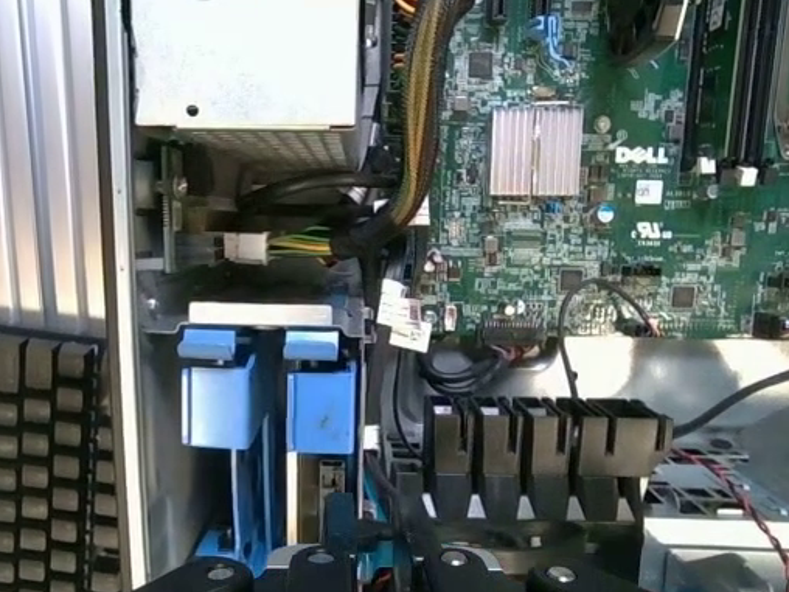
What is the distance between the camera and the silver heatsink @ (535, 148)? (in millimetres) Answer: 299
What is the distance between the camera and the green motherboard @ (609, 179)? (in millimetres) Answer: 309
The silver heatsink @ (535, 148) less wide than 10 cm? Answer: yes
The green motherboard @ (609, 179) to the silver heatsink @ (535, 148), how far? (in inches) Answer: 1.8
